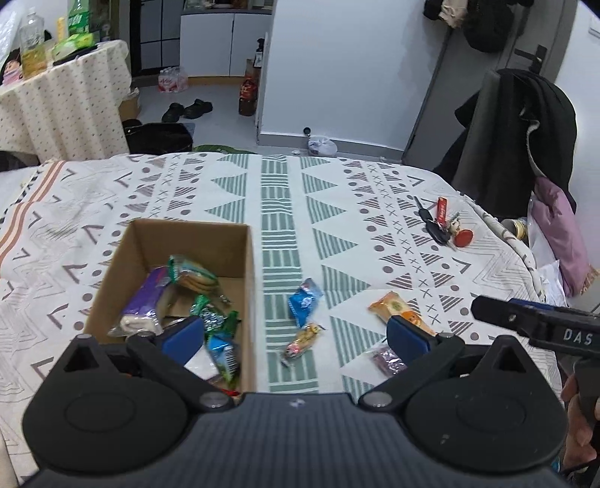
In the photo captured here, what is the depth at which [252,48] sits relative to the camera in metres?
2.073

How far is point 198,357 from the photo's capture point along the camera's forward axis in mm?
268

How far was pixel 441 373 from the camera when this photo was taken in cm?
7.0

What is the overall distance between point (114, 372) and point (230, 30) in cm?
278.5

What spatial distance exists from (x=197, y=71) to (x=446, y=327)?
2.837 metres

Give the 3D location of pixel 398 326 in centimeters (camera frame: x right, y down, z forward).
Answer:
(4.7, 3.5, 11.9)

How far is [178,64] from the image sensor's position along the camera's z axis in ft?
7.955

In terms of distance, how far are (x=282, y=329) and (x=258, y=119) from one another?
1531 millimetres

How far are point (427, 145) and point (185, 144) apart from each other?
4.322ft

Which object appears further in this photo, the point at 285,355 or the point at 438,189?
the point at 438,189

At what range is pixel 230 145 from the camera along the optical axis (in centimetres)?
153.2

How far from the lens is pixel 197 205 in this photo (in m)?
0.488

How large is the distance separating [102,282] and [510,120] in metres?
0.913

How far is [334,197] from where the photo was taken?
547 mm

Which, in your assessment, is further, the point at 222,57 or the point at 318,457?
the point at 222,57

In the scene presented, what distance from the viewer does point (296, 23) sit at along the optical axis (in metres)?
1.045

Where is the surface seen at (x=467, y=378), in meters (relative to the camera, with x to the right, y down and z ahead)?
(0.046, 0.035, 0.059)

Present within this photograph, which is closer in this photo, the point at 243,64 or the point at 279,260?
the point at 279,260

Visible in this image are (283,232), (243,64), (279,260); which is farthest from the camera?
(243,64)

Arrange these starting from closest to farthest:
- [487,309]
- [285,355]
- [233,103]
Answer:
[487,309]
[285,355]
[233,103]

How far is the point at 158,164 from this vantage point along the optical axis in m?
0.552

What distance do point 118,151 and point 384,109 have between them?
1.415 m

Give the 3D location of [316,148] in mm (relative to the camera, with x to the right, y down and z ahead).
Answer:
(117, -566, 1490)
